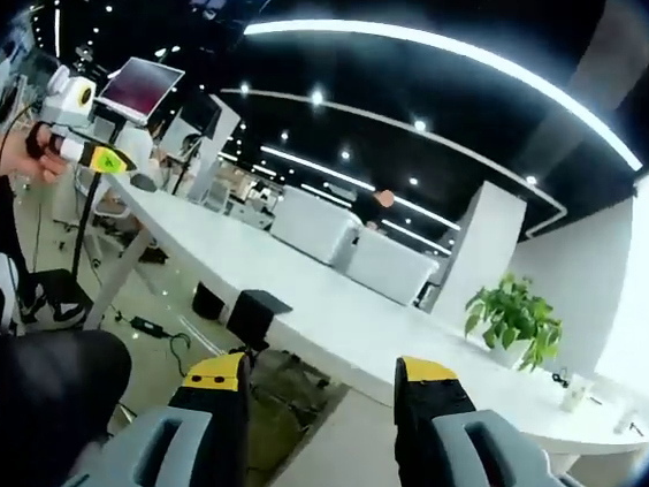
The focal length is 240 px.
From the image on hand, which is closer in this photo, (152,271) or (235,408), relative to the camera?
(235,408)

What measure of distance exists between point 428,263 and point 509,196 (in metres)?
2.670

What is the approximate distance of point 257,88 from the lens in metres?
3.541

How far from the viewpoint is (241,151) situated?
16.197 ft

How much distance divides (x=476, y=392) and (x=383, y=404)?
180 millimetres

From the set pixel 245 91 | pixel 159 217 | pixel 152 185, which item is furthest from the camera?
pixel 245 91

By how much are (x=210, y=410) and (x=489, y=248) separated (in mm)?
3313

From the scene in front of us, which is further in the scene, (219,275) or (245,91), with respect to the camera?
(245,91)

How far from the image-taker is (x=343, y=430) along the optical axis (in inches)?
8.49

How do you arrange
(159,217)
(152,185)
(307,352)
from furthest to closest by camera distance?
(152,185) → (159,217) → (307,352)

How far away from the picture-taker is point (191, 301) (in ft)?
5.234

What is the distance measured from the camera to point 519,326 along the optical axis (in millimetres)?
573

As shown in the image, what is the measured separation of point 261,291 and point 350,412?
0.597 feet

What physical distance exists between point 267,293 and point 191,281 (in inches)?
76.50

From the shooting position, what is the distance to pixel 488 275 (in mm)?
2548

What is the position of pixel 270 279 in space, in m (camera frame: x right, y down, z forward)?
(-0.091, 0.061, 0.407)

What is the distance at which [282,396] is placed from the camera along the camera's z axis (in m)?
1.089

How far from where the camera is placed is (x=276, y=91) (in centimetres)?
346.5

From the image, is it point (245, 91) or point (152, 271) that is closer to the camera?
point (152, 271)

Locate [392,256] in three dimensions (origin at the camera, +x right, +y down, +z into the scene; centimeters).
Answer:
(30.7, 5.7, 106.1)

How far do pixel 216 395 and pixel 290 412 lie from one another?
48.82 inches

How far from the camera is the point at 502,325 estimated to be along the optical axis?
65.1cm

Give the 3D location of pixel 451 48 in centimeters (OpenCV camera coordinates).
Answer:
(97.8, -149.6, 122.4)
